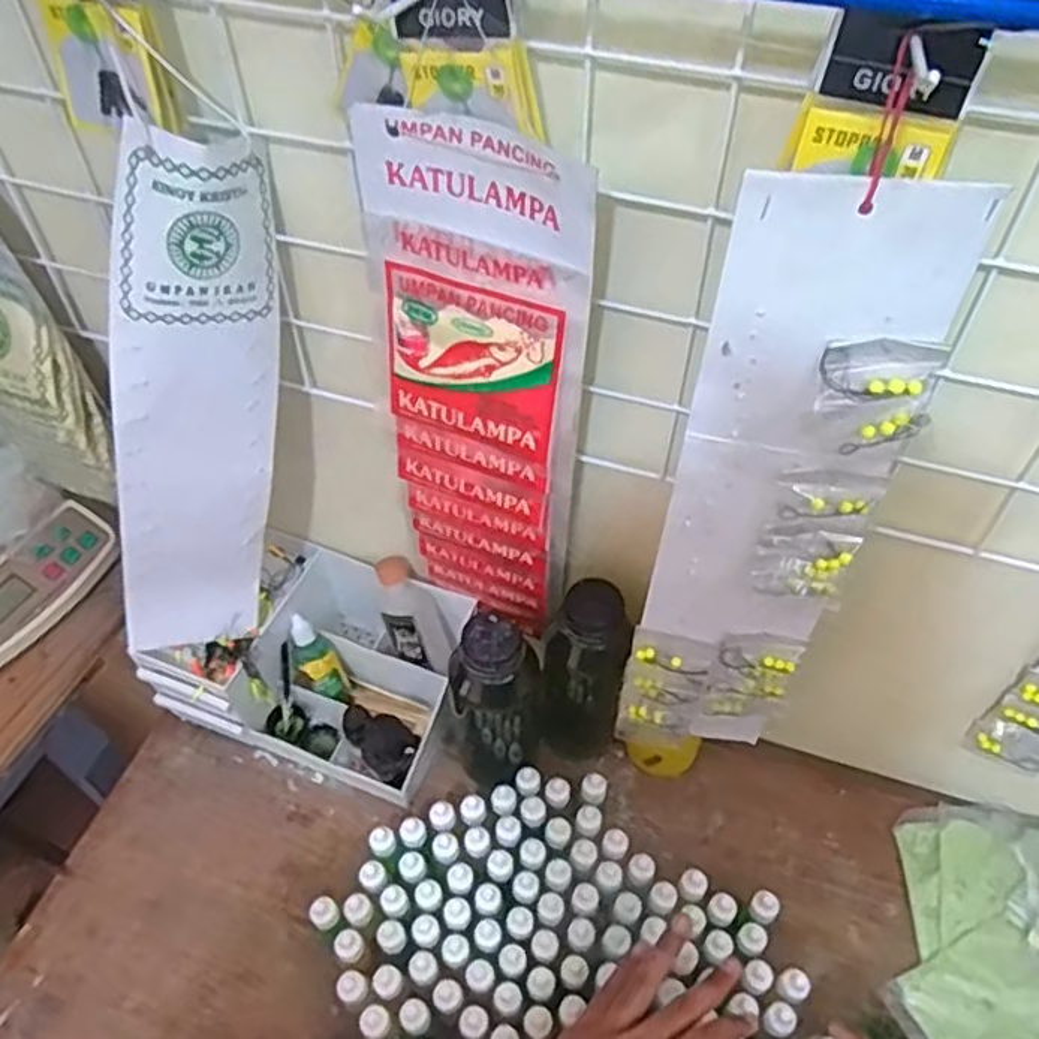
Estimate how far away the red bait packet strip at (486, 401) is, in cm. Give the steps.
Endpoints: (469, 118), (469, 597)
Actual span ≈ 28.0 cm
Span in the image = 597 − 118 = 479 px
Focal length ≈ 870 px
Depth = focal length × actual span / span in the image = 870 × 28.0 / 479 = 50.9 cm
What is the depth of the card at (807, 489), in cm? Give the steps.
Endpoints: (869, 178), (737, 742)
Actual span ≈ 30.6 cm
Span in the image = √((869 − 737)² + (742 − 178)²) = 579 px
Depth = focal length × actual span / span in the image = 870 × 30.6 / 579 = 46.0 cm
